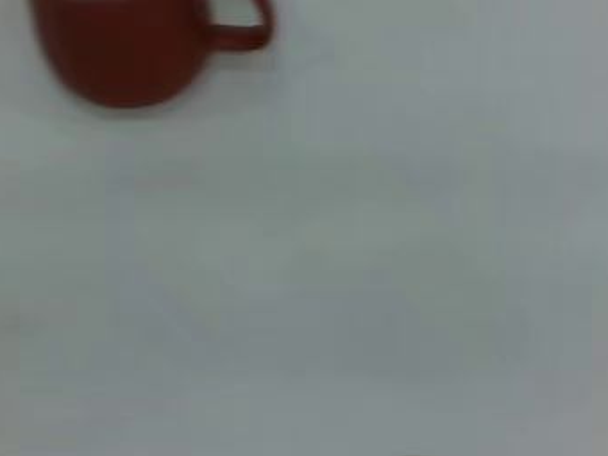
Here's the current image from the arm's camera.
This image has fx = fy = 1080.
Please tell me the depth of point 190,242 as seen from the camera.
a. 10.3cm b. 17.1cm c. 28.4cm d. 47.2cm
d
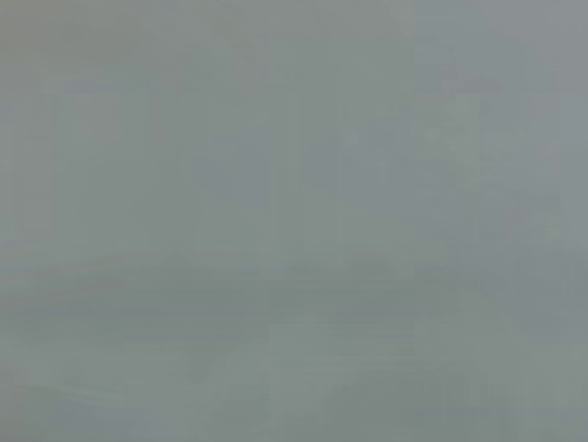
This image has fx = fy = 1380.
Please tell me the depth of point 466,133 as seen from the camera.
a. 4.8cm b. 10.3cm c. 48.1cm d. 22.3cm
c
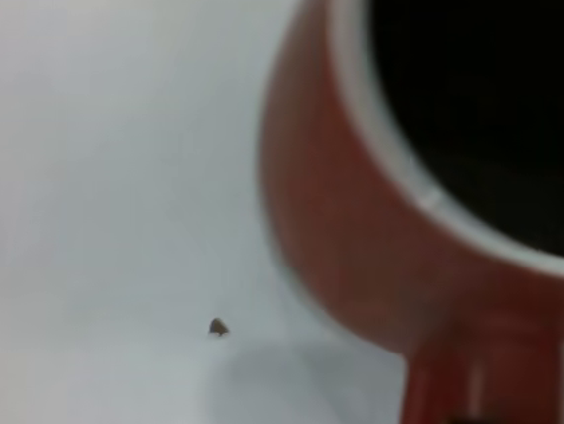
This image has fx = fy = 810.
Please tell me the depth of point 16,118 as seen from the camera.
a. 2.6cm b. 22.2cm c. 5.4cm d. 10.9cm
b
